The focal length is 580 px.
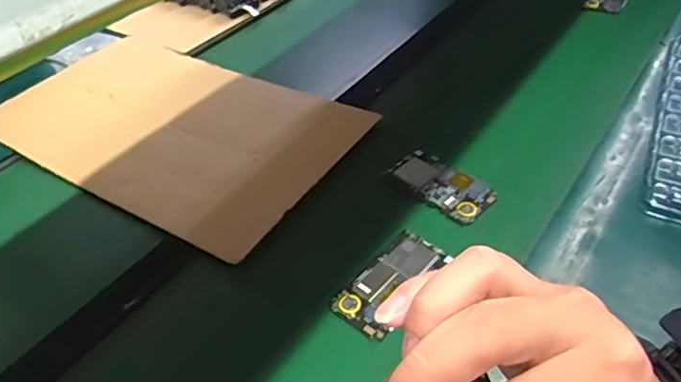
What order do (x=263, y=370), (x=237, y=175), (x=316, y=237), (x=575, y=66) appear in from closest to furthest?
(x=263, y=370) < (x=316, y=237) < (x=237, y=175) < (x=575, y=66)

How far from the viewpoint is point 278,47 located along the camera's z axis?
1.060 metres

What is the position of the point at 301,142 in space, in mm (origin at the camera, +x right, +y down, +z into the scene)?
(-49, -62, 735)

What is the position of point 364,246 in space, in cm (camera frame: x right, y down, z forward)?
(2.5, 5.8, 61.9)

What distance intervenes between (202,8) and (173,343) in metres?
0.720

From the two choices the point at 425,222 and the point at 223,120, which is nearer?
the point at 425,222

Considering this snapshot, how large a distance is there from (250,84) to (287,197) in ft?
0.883

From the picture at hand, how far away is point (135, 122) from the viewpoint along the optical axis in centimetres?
84.2

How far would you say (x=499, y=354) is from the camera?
20.8 centimetres

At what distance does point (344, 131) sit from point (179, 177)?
0.214 meters

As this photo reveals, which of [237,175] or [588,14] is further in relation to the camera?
[588,14]

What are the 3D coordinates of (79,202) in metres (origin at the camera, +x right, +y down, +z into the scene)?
(-0.318, 0.014, 0.714)

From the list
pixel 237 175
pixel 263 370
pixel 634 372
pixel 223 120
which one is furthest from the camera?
pixel 223 120

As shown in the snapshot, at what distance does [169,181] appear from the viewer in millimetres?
716

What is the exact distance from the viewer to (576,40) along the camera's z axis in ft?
3.007

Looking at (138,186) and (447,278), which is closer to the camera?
(447,278)

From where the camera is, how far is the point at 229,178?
71.0 cm

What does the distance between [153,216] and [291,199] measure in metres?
0.159

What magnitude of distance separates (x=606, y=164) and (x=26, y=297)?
65.1cm

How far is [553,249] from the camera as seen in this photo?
59.0cm

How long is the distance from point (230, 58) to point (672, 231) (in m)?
0.708

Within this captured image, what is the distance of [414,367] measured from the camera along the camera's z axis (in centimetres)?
20.6

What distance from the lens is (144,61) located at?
0.939 metres
